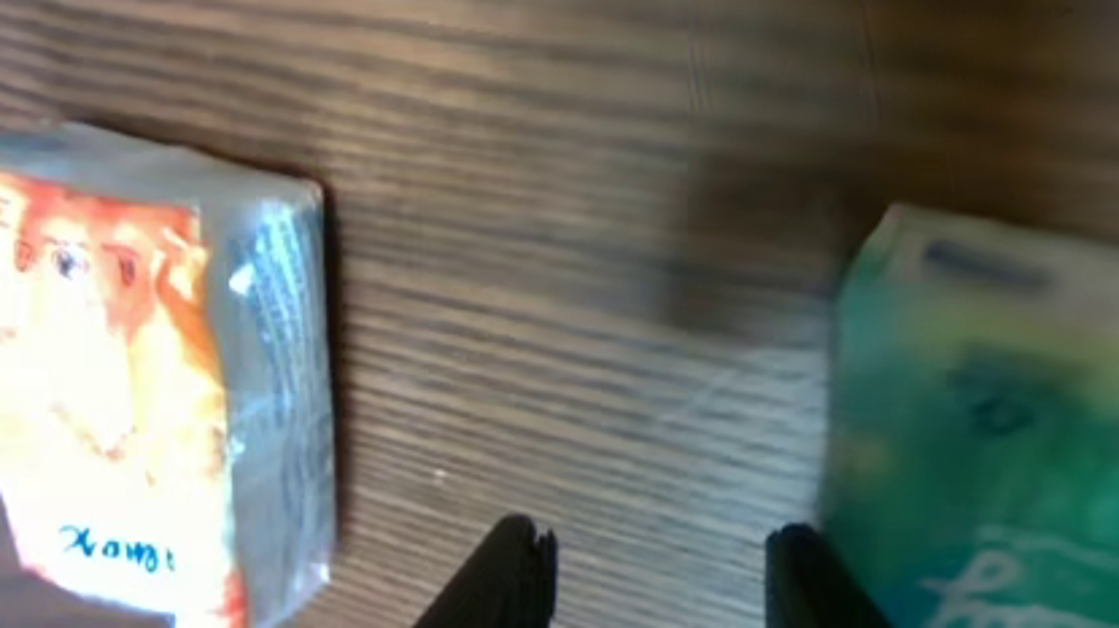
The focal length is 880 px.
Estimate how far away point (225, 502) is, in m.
0.122
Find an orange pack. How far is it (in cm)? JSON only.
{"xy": [133, 305], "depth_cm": 11.1}
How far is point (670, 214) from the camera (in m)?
0.110
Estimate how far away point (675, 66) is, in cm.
10.3
